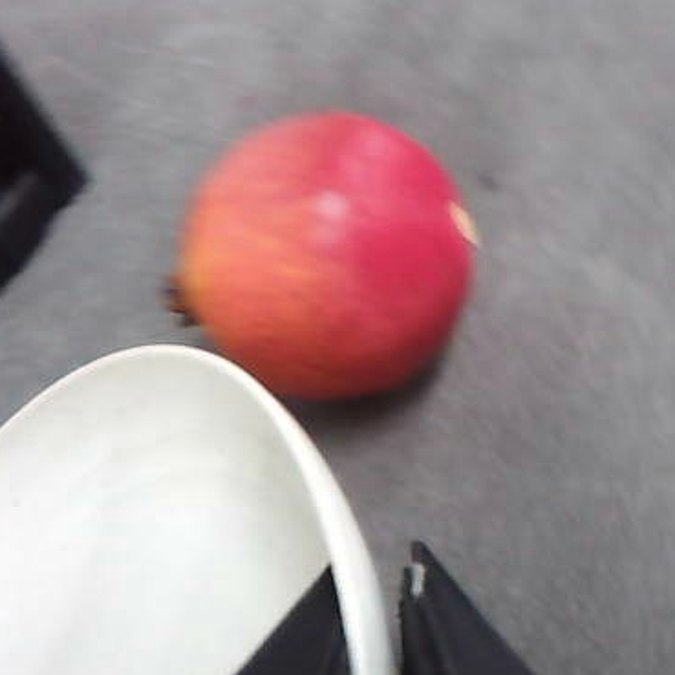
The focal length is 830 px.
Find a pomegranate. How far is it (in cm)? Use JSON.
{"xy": [326, 253], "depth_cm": 19.6}
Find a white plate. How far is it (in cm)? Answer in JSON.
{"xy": [88, 615], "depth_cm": 20.7}
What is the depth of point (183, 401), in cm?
18.2
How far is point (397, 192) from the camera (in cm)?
20.7
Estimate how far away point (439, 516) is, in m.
0.22
